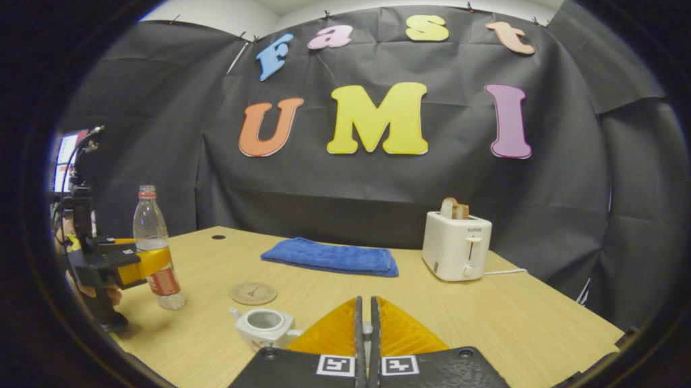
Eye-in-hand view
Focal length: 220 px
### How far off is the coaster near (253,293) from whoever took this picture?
362 mm

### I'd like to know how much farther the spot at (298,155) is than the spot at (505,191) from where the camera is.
232 mm

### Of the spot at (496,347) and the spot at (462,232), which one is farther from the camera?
The spot at (462,232)

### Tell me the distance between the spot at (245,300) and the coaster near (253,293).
35 mm

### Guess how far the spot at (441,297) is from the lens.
363 mm

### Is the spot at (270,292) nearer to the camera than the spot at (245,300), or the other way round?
The spot at (245,300)

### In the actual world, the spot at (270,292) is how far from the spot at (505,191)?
728 mm

